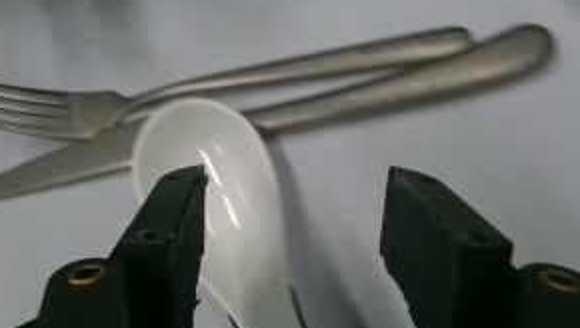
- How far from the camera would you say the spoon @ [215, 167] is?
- ~13.3cm
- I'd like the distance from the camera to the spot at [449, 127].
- ~14.2cm
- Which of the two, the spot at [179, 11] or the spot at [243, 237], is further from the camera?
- the spot at [179, 11]
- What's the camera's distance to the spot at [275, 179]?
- ~12.8cm
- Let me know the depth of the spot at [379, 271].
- ~12.5cm
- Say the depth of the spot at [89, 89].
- ~17.9cm
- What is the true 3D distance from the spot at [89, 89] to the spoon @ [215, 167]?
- ~8.4cm
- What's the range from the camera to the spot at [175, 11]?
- ~19.2cm
